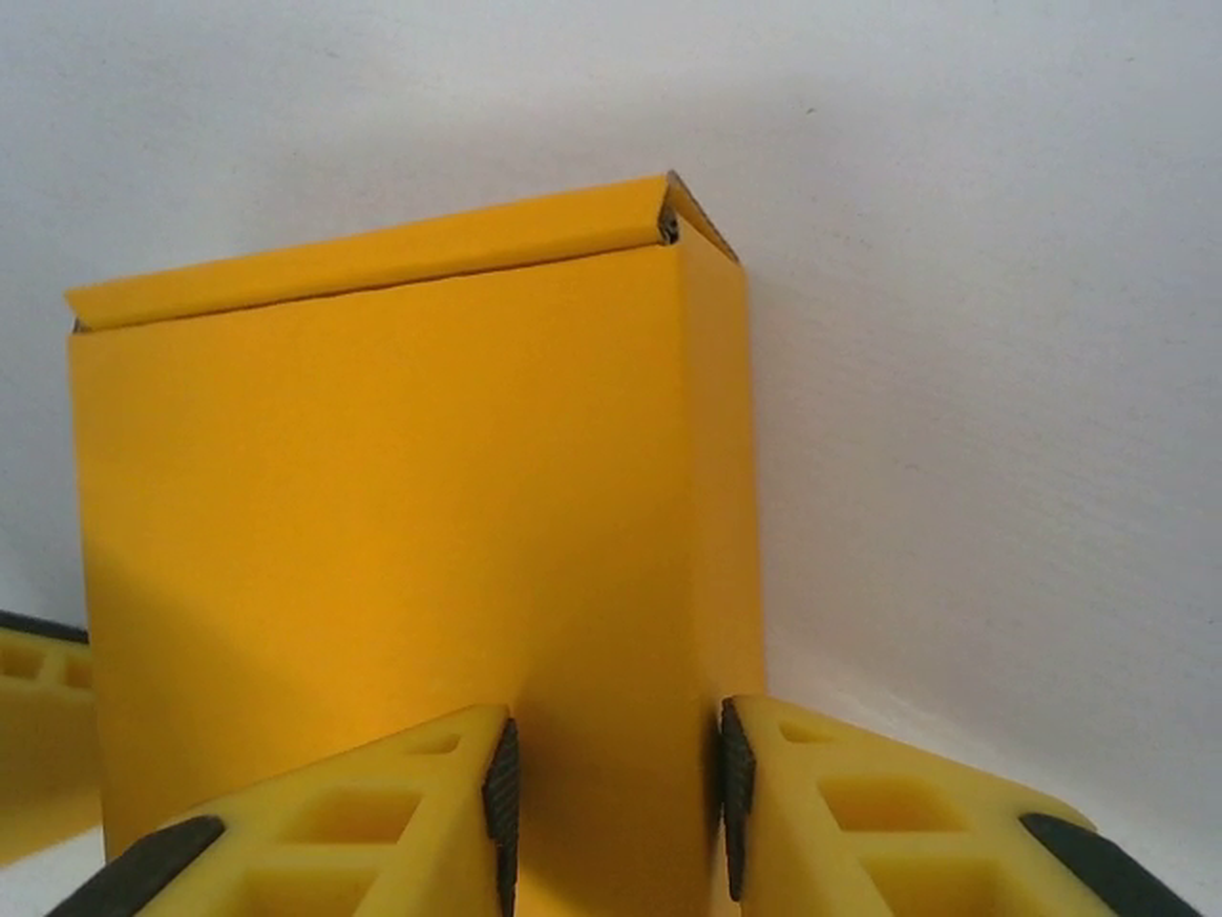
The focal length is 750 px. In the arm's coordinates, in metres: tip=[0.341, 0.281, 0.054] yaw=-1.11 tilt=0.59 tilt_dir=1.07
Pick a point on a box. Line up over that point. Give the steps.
Box: at (417, 472)
Where the gripper would land: (623, 740)
Error right in the picture ≈ -0.023 m
Error up in the picture ≈ 0.034 m
Picture right, in the arm's axes = (cos(yaw), sin(yaw)) = (cos(-1.11), sin(-1.11)) = (0.445, -0.896)
Picture up, in the arm's axes = (-sin(yaw), cos(yaw)) = (0.896, 0.445)
Move = error right * picture right + error up * picture up = -0.023 * (0.445, -0.896) + 0.034 * (0.896, 0.445) = (0.020, 0.036) m
New position = tip + move = (0.341, 0.281) + (0.020, 0.036) = (0.361, 0.317) m
Length of the move = sqrt(0.020^2 + 0.036^2) = 0.041 m
Already lined up (within 0.02 m)? 0.041 >= 0.02, so no
